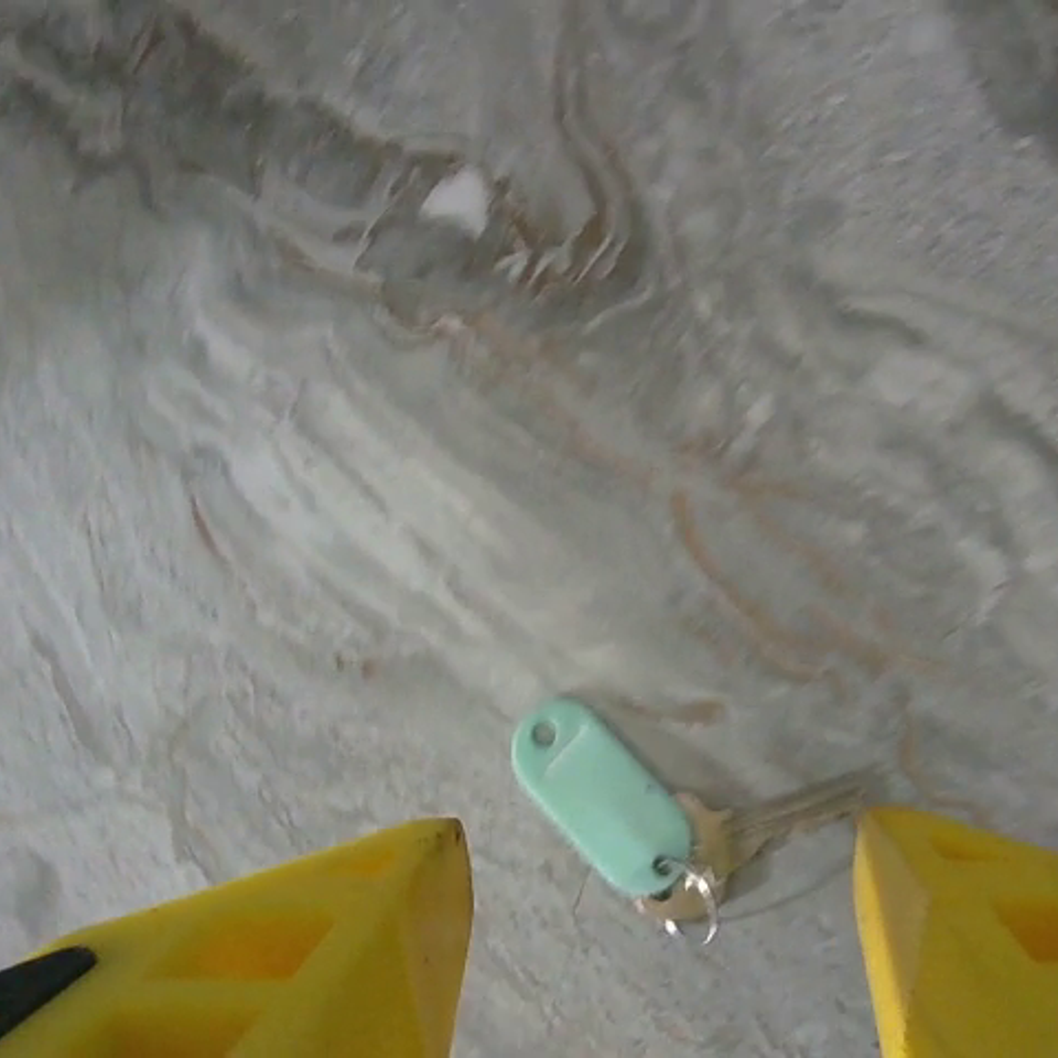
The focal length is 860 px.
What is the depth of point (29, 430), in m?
0.251
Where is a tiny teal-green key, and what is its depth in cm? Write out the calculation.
Position in the image: (598, 794)
Endpoints: (526, 718), (675, 877)
Size in pixels = sqrt((675 - 526)^2 + (877 - 718)^2) = 218 px
Physical size: about 4.8 cm
Depth = focal length * physical size / size in pixels = 860 * 4.8 / 218 = 18.9 cm
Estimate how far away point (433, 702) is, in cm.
20.5
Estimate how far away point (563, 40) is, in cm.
23.8
